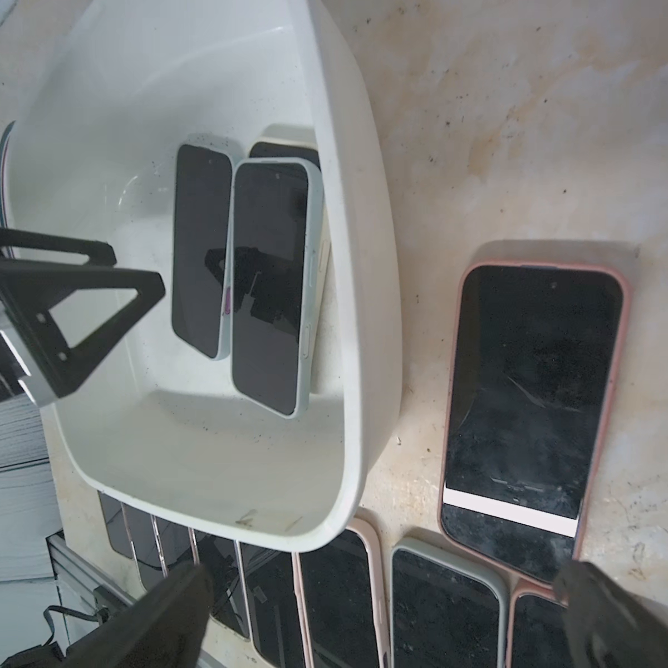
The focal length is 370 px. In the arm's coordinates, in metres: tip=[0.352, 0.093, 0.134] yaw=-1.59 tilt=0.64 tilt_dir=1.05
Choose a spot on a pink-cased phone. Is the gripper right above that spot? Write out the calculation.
Pink-cased phone: pixel (482, 260)
Where the gripper would land: (510, 425)
Error right in the image ≈ -0.016 m
Error up in the image ≈ 0.076 m
Image right, in the arm's axes = (cos(yaw), sin(yaw)) = (cos(-1.59), sin(-1.59)) = (-0.019, -1.000)
Image up, in the arm's axes = (-sin(yaw), cos(yaw)) = (1.000, -0.019)
Move = error right * image right + error up * image up = -0.016 * (-0.019, -1.000) + 0.076 * (1.000, -0.019) = (0.076, 0.015) m
Goal = tip + move = (0.352, 0.093) + (0.076, 0.015) = (0.428, 0.108) m
Distance to move = sqrt(0.076^2 + 0.015^2) = 0.077 m
Lined up (within 0.02 m)? 0.077 >= 0.02, so no
